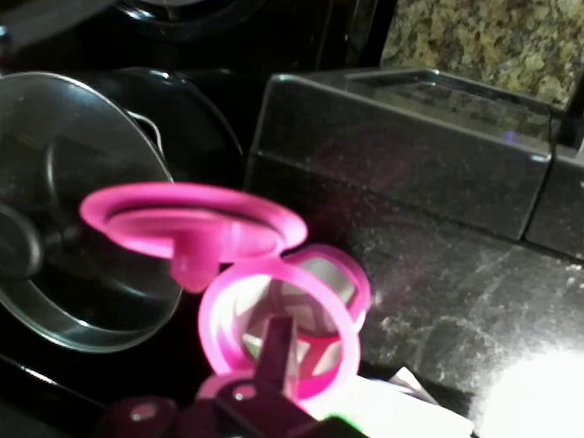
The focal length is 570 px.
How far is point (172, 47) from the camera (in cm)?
44.8
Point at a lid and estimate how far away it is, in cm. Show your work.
Pixel: (47, 145)
Edges: (50, 74), (72, 348)
Size in the image = sqrt((72 - 50)^2 + (348 - 74)^2) = 275 px
Real size ≈ 20.0 cm
Depth = focal length * real size / size in the image = 570 * 20.0 / 275 = 41.5 cm
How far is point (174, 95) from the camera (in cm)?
42.2
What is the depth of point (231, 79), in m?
0.443
